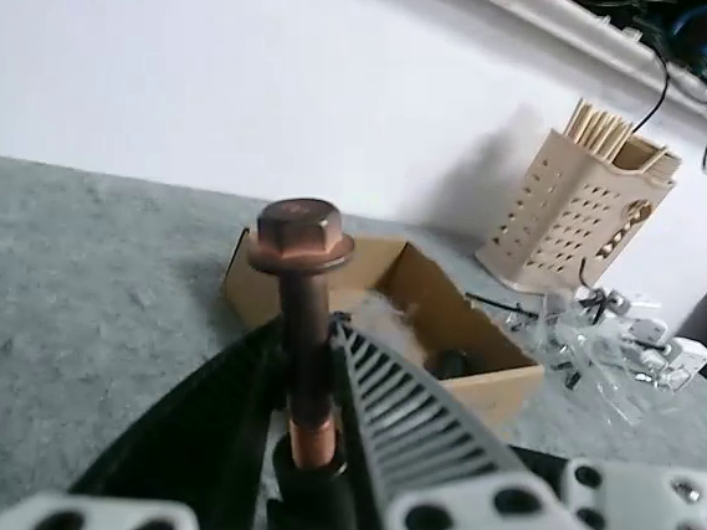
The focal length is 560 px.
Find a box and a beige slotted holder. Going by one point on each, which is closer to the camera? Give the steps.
Box: at (389, 266), depth ~ 46.4 cm
Beige slotted holder: at (579, 206), depth ~ 54.6 cm
Compare the depths: 46.4 < 54.6
Answer: box
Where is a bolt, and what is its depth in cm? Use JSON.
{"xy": [301, 243], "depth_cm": 10.8}
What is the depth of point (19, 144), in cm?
42.2
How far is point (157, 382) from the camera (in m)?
0.290
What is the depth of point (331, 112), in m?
0.520
